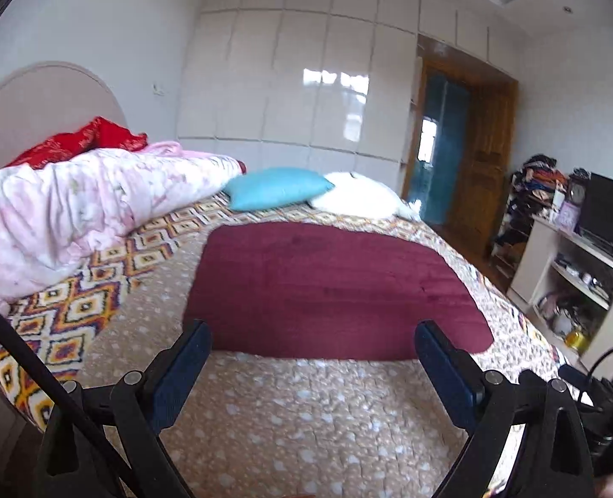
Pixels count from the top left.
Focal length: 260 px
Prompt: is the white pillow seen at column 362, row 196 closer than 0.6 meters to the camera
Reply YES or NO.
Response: NO

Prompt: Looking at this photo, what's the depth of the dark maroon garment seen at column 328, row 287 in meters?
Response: 0.447 meters

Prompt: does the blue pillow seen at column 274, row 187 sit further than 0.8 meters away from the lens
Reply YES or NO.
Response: YES

